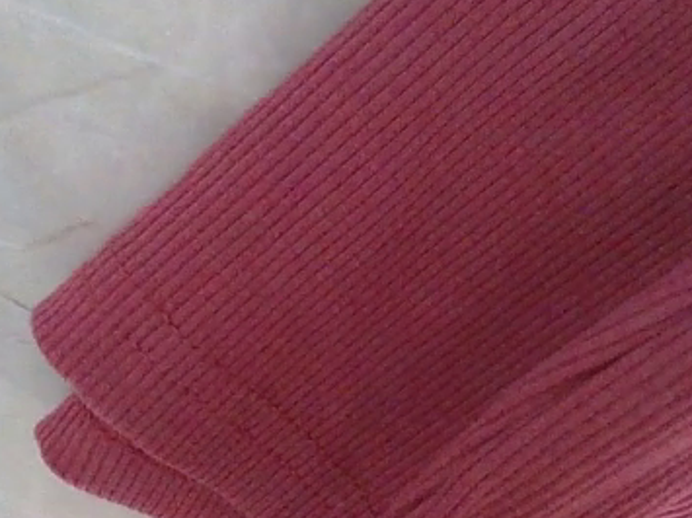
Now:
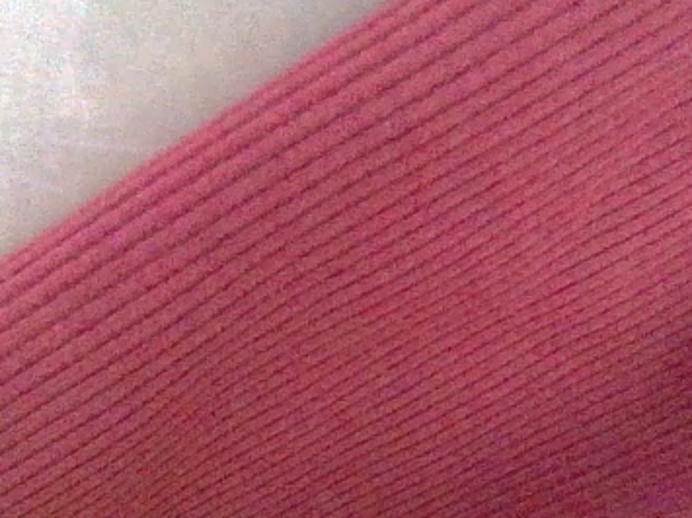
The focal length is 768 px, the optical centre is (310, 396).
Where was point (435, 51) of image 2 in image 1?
out of view
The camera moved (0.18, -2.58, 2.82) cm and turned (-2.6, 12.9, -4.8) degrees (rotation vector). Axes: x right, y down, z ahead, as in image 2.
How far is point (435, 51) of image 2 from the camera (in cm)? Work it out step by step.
Same point in image 1: out of view, so can't triangulate
Depth ≈ 6.2 cm
